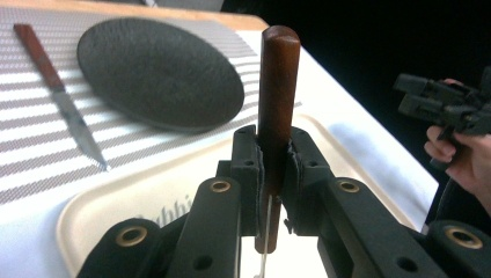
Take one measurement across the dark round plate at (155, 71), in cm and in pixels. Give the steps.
Real span ≈ 20.2 cm
Edges: (79, 42), (241, 107)
Span in pixels = sqrt((241 - 79)^2 + (107 - 42)^2) = 175 px
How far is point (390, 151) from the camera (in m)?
0.518
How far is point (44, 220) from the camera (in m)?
0.188
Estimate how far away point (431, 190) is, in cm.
49.4
